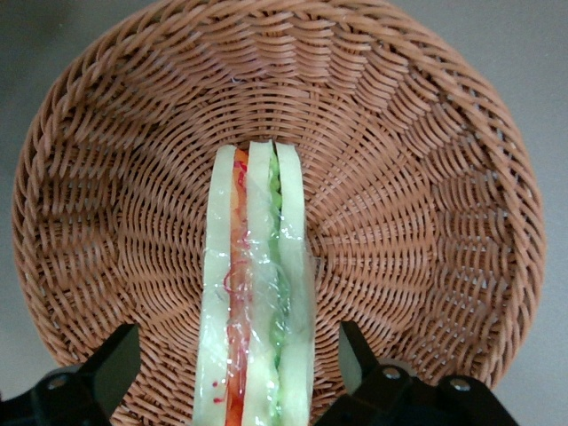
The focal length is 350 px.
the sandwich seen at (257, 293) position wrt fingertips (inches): left by 0.0, up by 0.9, back by 0.4
